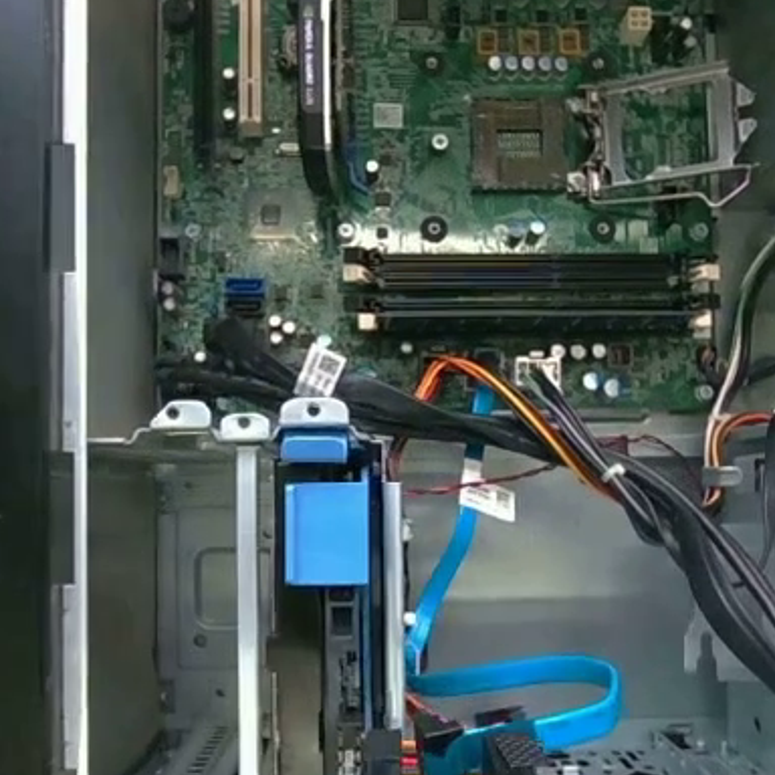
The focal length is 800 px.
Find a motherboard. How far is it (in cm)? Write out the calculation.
Location: (424, 162)
Opposite edges: (161, 184), (716, 192)
Size in the image = sqrt((716 - 161)^2 + (192 - 184)^2) = 555 px
Real size ≈ 23.9 cm
Distance = focal length * real size / size in the image = 800 * 23.9 / 555 = 34.5 cm
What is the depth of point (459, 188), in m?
0.35
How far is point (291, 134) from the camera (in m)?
0.35
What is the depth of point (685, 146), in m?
0.35
